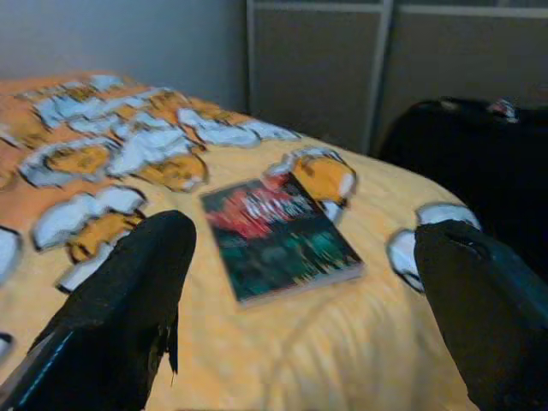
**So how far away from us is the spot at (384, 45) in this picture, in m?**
1.150 meters.

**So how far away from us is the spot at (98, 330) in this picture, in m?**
0.056 meters.

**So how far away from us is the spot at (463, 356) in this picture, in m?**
0.077 meters.

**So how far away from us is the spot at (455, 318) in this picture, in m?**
0.081 meters.

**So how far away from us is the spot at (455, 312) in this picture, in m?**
0.081 meters.

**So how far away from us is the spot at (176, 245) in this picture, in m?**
0.088 meters.

